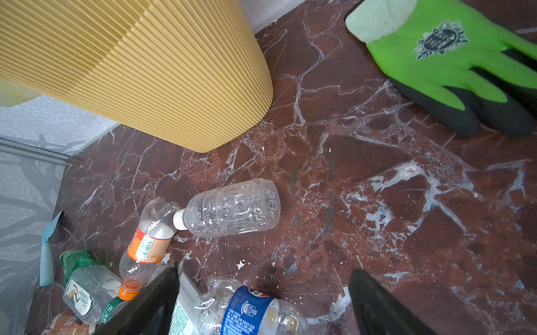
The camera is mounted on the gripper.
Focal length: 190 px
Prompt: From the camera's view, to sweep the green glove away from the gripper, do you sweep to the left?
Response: no

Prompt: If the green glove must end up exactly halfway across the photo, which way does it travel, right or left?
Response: left

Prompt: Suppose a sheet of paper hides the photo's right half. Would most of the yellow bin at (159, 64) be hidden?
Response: no

